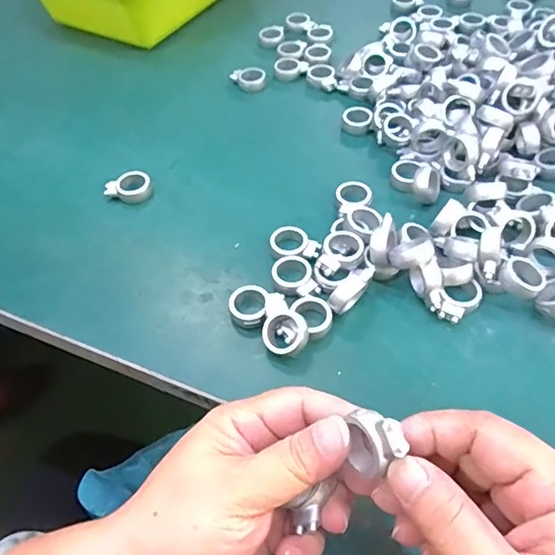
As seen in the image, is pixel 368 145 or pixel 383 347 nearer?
pixel 383 347

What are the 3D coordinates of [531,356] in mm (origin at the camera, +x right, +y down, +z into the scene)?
(144, 45, 293)

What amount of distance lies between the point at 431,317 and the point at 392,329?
0.084 feet

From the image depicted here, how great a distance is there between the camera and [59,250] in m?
0.358

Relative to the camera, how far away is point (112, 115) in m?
0.466

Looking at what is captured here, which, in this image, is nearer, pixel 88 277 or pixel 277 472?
pixel 277 472

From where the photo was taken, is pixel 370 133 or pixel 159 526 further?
pixel 370 133

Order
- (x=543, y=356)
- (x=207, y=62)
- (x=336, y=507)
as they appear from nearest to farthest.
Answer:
(x=336, y=507) → (x=543, y=356) → (x=207, y=62)

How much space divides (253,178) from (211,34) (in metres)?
0.234

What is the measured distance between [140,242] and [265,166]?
0.393ft

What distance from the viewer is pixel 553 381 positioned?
28.5 cm

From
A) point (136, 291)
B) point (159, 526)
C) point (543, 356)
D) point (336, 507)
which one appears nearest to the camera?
point (159, 526)

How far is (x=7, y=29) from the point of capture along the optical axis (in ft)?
1.852

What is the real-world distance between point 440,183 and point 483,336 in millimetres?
128

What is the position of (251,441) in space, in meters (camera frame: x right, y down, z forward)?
(-0.012, 0.073, 0.228)

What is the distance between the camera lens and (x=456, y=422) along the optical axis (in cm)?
19.6

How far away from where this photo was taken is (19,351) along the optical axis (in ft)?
3.759

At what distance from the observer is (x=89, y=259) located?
351mm

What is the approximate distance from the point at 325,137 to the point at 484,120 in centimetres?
12.4

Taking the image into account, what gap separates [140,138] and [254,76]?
0.124 m

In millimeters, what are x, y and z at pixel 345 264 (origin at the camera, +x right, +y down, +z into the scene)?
(43, -8, 324)

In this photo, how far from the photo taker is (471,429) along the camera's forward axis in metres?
0.192

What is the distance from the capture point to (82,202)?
38.9 centimetres
